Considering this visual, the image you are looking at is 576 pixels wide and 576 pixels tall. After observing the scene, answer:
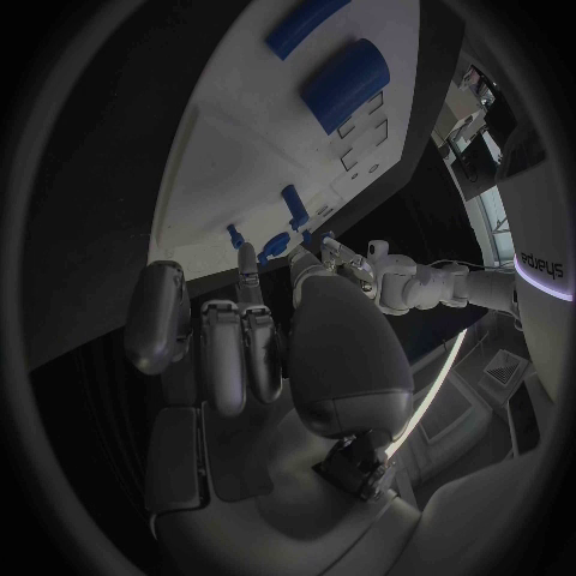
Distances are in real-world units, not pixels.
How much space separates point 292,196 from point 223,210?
0.074 m

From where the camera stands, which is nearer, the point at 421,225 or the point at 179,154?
the point at 179,154

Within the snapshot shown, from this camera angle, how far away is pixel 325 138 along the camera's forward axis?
143mm

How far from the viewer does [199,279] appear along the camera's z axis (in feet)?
0.938

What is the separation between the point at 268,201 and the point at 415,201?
1462 millimetres

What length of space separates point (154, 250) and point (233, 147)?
123 millimetres

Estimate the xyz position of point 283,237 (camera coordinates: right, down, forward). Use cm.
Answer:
(0.0, -8.2, 32.3)

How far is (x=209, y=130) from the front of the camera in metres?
0.072

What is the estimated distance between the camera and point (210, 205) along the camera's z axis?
0.126 meters

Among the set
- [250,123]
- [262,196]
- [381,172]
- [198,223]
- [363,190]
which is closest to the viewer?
[250,123]

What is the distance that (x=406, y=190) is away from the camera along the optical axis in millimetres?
1003

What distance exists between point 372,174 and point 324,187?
13.1cm

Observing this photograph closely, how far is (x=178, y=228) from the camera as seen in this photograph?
12.1cm

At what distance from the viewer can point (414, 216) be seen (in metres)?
1.030

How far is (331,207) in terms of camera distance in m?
0.316

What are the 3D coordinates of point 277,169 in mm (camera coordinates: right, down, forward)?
(-6, -89, 137)

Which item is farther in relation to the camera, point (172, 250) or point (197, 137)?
point (172, 250)
